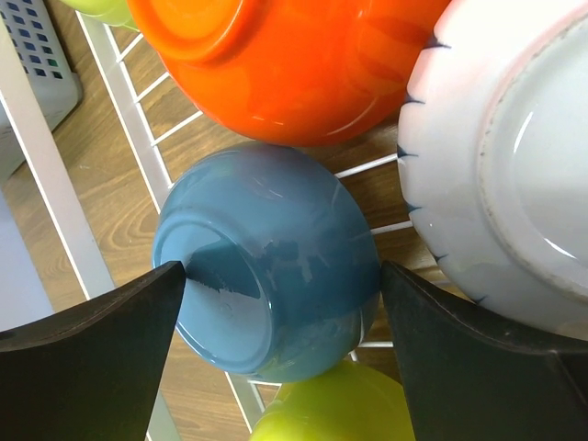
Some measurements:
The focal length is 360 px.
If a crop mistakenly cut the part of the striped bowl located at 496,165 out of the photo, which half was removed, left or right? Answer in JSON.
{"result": "right"}

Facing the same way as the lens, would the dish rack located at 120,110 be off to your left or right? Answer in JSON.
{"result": "left"}

